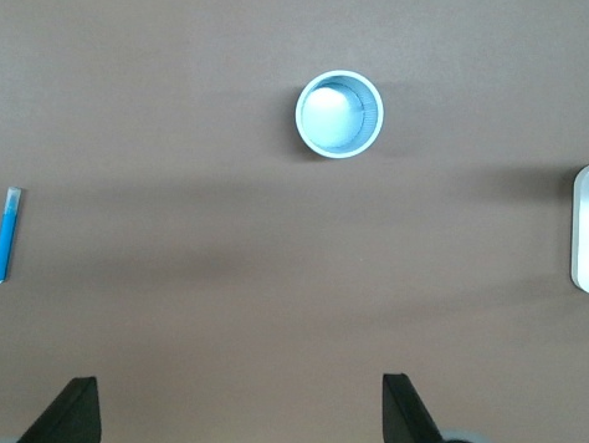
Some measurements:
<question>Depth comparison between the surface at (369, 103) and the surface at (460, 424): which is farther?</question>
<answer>surface at (460, 424)</answer>
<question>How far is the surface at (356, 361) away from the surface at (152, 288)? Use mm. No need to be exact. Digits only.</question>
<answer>292</answer>
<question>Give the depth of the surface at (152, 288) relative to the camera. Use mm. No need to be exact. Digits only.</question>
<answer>633</answer>
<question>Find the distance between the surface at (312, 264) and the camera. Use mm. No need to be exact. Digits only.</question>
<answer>631</answer>
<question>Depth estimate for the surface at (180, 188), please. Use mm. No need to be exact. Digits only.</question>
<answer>605</answer>
